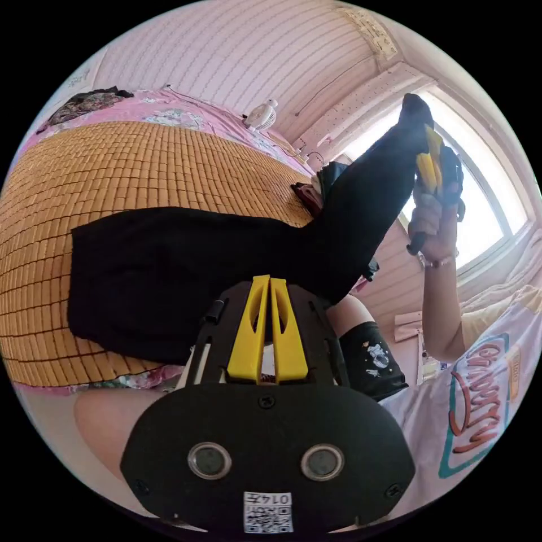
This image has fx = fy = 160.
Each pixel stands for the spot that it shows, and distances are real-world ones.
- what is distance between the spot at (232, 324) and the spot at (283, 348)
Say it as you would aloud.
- one inch
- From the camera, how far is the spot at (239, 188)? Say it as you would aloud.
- seventeen inches
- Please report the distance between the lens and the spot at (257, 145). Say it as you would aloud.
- twenty-eight inches
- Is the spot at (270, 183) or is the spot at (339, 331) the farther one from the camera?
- the spot at (270, 183)
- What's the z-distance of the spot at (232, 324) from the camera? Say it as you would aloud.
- three inches
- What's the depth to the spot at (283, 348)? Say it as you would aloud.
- three inches
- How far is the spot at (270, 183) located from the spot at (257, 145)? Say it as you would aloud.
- seventeen inches
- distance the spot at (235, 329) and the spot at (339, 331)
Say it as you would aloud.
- fifteen inches
